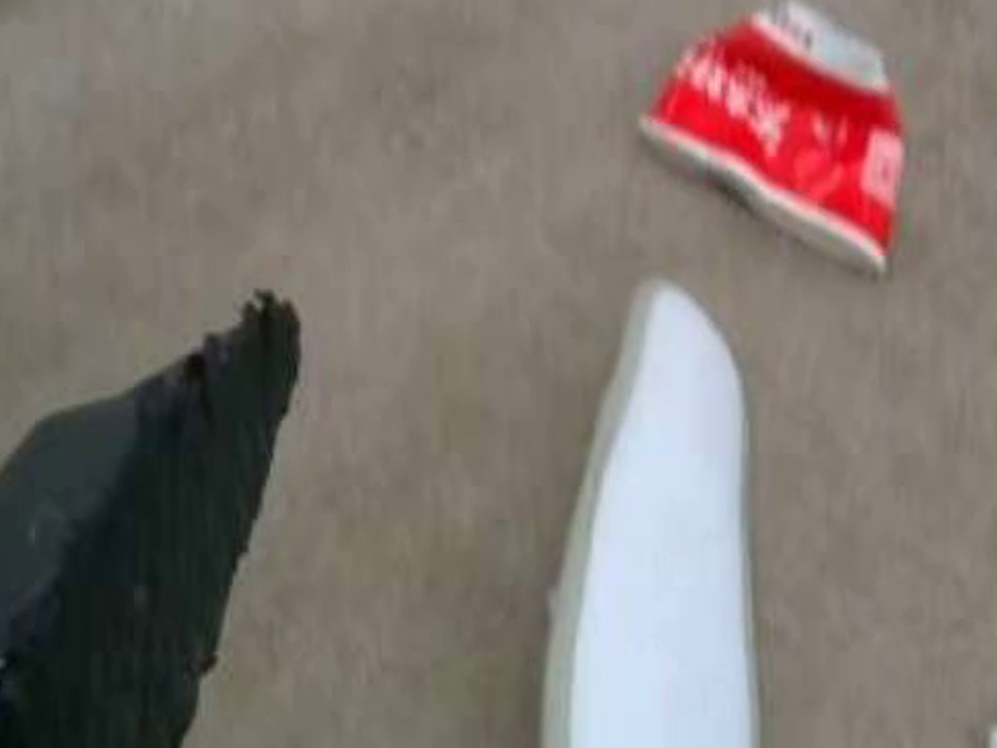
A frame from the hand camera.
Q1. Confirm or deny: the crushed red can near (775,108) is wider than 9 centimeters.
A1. Yes.

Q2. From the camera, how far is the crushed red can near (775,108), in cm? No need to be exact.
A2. 62

